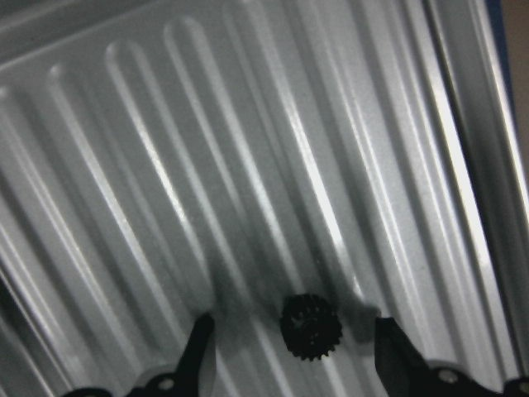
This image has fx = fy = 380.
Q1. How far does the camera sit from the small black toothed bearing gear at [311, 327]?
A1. about 14.4 cm

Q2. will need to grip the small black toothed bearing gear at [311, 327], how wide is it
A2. about 2.2 cm

